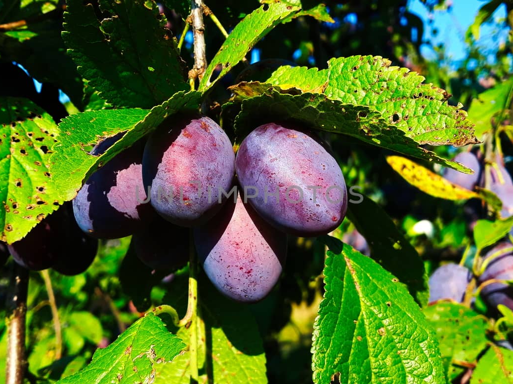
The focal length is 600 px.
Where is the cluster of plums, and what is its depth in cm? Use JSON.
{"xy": [186, 206], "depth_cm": 20.0}
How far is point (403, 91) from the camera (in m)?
0.209
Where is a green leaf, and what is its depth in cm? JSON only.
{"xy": [331, 122], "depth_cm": 20.4}
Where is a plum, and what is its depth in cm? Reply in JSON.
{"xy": [291, 180], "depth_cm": 20.1}
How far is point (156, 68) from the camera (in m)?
0.216
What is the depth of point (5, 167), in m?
0.230
